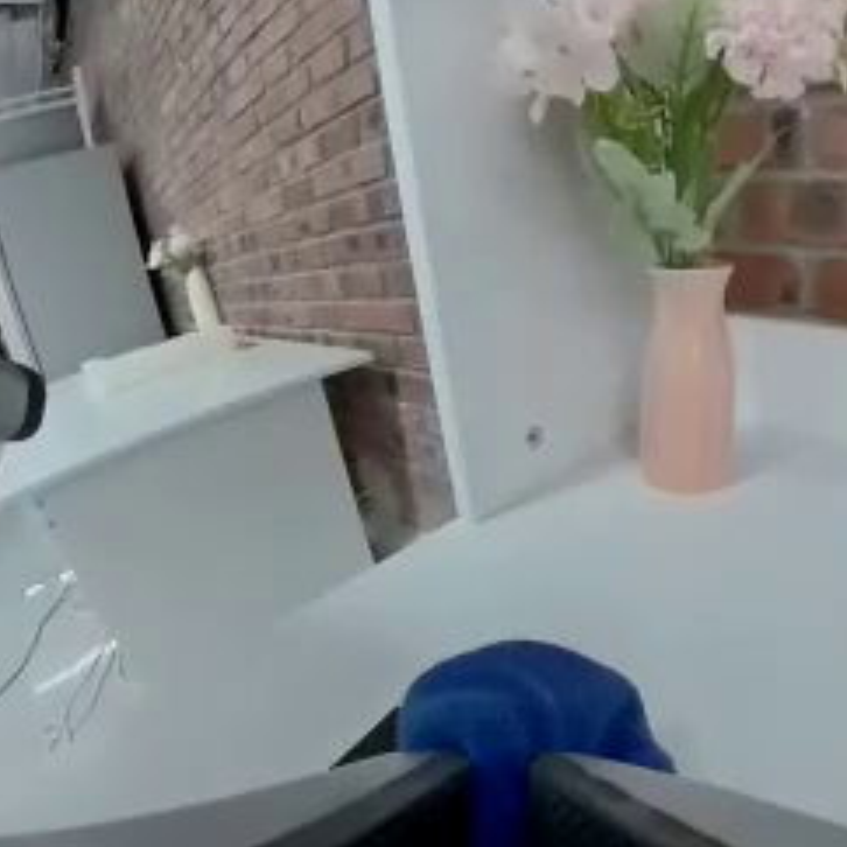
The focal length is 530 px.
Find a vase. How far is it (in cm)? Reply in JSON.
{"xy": [687, 411], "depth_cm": 28.8}
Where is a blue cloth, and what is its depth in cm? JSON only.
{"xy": [509, 691], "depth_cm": 12.0}
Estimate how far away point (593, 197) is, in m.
0.297
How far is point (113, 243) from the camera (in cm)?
161.9
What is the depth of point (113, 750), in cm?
18.2
